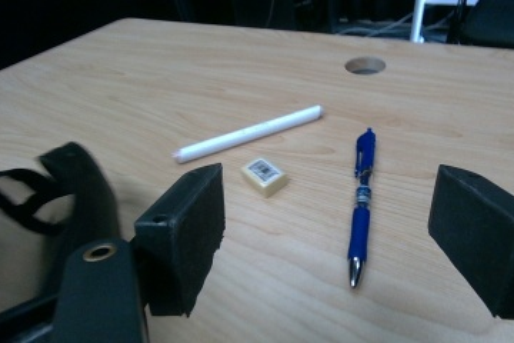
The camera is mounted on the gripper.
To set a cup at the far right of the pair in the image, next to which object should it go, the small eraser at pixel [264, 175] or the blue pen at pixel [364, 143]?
the blue pen
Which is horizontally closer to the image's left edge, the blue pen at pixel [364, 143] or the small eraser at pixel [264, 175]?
the small eraser
